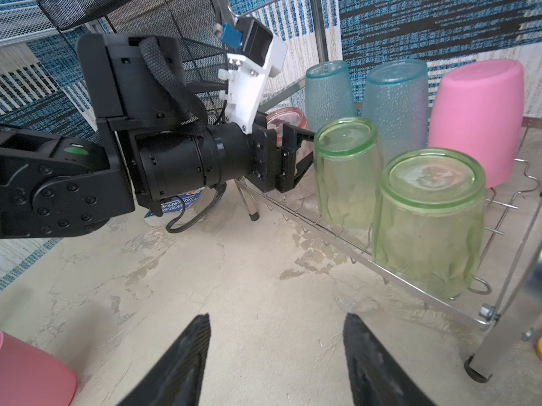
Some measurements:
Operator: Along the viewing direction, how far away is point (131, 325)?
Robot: Roughly 12.7 inches from the viewpoint.
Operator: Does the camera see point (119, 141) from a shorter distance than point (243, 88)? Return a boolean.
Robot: True
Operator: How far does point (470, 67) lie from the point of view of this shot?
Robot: Roughly 8.5 inches.
